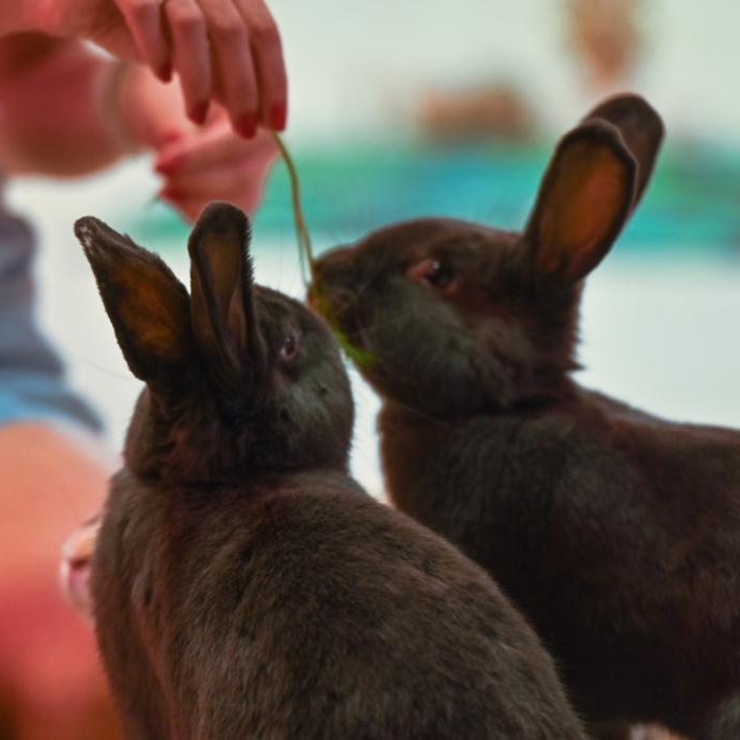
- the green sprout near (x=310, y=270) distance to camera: 44.5 inches
